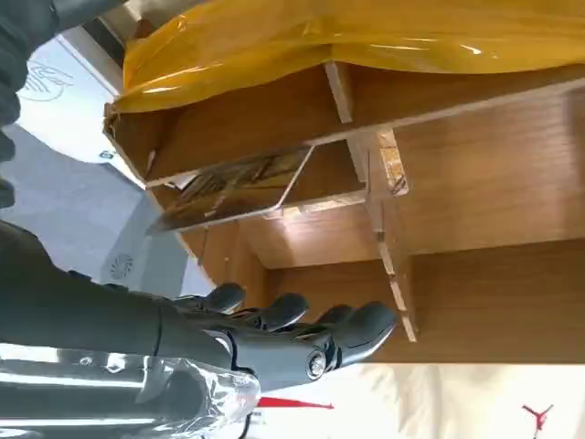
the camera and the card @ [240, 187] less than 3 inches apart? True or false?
False
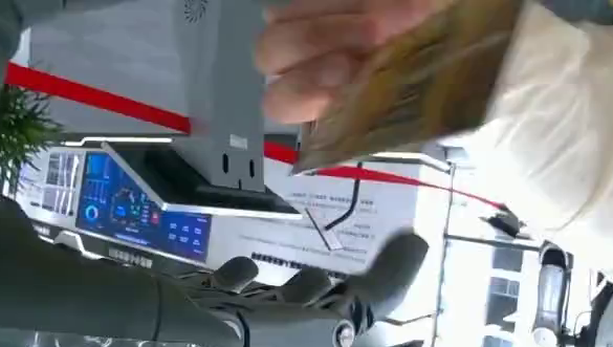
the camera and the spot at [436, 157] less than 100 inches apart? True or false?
False
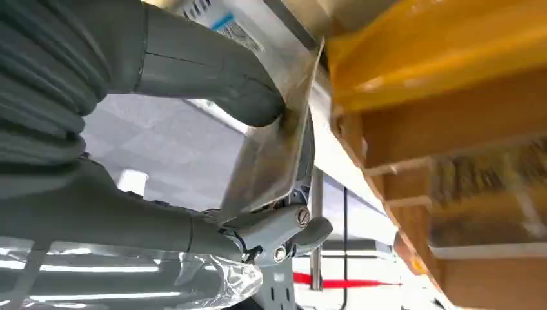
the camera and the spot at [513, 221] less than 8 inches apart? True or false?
True
